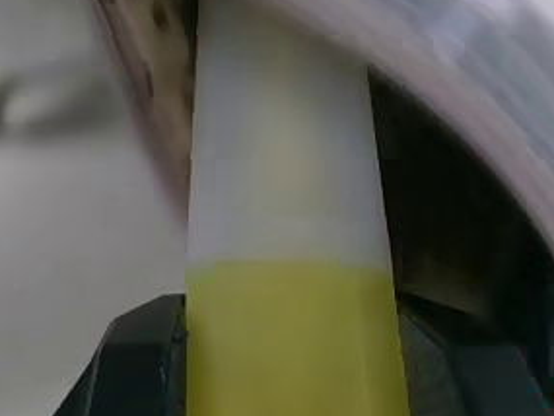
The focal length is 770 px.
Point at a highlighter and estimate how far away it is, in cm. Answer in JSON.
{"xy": [284, 352], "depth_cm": 8.4}
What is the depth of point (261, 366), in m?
0.083
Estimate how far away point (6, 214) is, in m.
0.156
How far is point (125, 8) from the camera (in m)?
0.104
